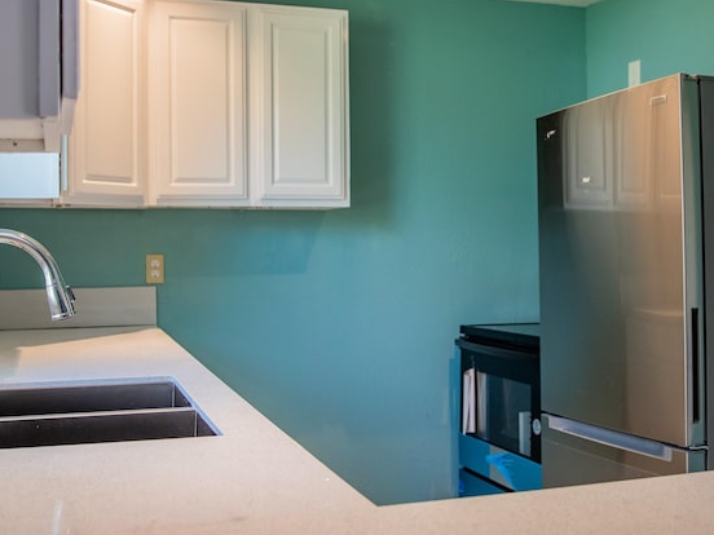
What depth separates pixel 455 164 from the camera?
352cm

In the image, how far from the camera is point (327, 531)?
75 cm

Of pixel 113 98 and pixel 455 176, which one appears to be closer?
pixel 113 98

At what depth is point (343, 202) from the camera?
304cm

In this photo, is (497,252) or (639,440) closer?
(639,440)

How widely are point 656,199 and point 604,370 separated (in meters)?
0.55

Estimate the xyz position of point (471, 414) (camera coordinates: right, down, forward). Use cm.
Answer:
(45, 58, 326)

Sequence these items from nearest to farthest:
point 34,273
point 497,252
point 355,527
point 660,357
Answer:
point 355,527 < point 660,357 < point 34,273 < point 497,252

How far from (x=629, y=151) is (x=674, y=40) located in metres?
1.05

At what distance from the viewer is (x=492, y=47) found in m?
3.58

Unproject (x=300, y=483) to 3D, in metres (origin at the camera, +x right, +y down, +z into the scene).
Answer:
(-0.07, 0.27, 1.03)

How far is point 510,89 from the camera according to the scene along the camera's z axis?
11.8ft

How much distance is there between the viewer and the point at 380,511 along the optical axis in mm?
803

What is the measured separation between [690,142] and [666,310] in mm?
462

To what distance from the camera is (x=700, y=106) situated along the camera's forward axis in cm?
223

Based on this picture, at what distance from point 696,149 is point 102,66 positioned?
1.80 metres

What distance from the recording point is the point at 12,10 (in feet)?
2.53

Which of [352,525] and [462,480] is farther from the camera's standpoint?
[462,480]

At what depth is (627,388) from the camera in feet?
7.88

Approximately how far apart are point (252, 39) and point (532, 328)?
1546 mm

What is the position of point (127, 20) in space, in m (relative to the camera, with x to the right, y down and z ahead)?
(-0.75, -0.81, 2.73)

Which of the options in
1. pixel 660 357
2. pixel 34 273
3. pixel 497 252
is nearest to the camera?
pixel 660 357

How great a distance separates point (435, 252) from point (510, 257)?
36cm
